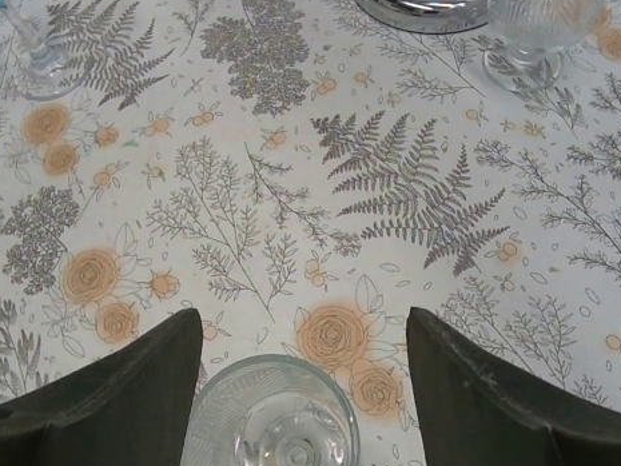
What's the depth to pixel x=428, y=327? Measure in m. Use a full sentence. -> The depth of pixel x=428, y=327 is 0.126m.
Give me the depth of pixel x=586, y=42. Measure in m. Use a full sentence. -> Measured from the camera, pixel x=586, y=42 is 0.393m away.
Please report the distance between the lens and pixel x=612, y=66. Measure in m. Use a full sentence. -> In this image, the depth of pixel x=612, y=66 is roughly 0.381m.
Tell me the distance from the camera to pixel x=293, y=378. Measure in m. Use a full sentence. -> The distance between the lens and pixel x=293, y=378 is 0.206m.
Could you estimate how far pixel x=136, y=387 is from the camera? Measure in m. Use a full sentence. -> By my estimate, pixel x=136, y=387 is 0.094m from the camera.
